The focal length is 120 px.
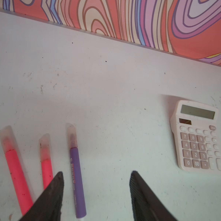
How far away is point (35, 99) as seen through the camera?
0.233 m

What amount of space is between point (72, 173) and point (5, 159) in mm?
109

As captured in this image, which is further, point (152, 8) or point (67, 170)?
point (152, 8)

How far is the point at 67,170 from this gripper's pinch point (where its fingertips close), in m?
0.135

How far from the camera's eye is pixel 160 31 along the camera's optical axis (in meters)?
0.426

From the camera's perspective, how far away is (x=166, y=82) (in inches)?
15.19

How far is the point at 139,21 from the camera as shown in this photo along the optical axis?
394mm

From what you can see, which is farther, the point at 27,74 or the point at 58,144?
the point at 27,74

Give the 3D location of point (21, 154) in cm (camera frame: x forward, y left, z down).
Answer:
(19.0, 14.6, 6.7)

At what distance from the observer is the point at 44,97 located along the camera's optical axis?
0.790ft

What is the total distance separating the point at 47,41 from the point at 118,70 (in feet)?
0.648

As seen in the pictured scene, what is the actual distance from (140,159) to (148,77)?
21.8cm

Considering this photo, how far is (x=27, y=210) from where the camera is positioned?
0.159 metres

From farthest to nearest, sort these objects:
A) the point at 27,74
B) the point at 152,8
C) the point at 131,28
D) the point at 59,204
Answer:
the point at 131,28 → the point at 152,8 → the point at 27,74 → the point at 59,204

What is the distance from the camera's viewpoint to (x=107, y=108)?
28.1 centimetres

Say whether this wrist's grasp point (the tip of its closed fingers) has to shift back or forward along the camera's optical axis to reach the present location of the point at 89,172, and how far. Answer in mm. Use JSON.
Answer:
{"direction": "forward", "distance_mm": 121}

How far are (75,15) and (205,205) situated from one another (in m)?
0.533

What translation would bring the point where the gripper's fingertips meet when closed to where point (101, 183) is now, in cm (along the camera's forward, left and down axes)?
(12.2, 0.5, 6.8)

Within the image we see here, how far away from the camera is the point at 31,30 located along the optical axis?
0.981ft

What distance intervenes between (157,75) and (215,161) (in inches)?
9.41

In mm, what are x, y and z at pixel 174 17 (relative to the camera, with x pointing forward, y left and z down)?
(394, -190, -265)

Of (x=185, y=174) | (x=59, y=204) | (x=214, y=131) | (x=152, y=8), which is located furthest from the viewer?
(x=152, y=8)

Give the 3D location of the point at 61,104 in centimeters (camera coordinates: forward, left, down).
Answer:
(24.8, 10.4, -1.3)

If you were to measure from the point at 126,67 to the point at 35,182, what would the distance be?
0.322 meters

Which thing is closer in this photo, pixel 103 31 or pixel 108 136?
pixel 108 136

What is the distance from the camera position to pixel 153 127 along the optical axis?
11.89 inches

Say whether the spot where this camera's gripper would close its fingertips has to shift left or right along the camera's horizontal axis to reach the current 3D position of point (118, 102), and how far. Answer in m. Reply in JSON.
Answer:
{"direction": "right", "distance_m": 0.029}
